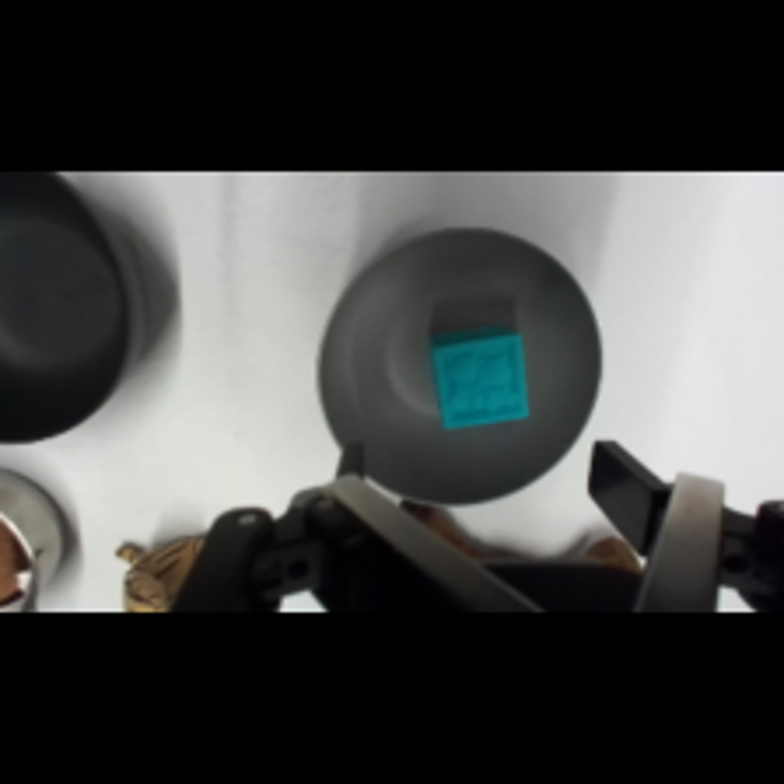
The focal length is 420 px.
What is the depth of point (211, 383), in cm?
31.7
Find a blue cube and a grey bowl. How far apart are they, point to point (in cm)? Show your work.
Blue cube: at (481, 376), depth ≈ 28.0 cm
Grey bowl: at (376, 372), depth ≈ 31.2 cm
Difference in the image plane ≈ 7.1 cm
Depth difference = 31.2 - 28.0 = 3.2 cm
Total distance = sqrt(difference in the image plane^2 + depth difference^2) = sqrt(7.1^2 + 3.2^2) = 7.8 cm
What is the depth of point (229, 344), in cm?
30.9
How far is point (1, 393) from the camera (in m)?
0.289
